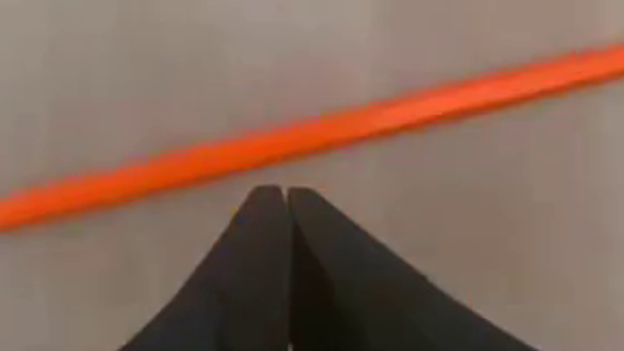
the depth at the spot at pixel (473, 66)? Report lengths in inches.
From the viewpoint of this photo, the spot at pixel (473, 66) is 5.9 in away.
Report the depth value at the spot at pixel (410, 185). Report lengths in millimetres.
In camera coordinates, the spot at pixel (410, 185) has a depth of 149 mm.
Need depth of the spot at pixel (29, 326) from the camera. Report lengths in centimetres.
The z-distance from the camera to the spot at pixel (29, 326) is 14.3 cm.
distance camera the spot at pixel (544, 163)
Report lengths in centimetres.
The distance from the camera to the spot at pixel (544, 163) is 15.2 cm.
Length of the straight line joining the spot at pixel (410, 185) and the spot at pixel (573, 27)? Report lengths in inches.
As the crow flies, the spot at pixel (410, 185) to the spot at pixel (573, 27) is 1.8 in.
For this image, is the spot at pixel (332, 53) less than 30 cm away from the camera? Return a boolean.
true
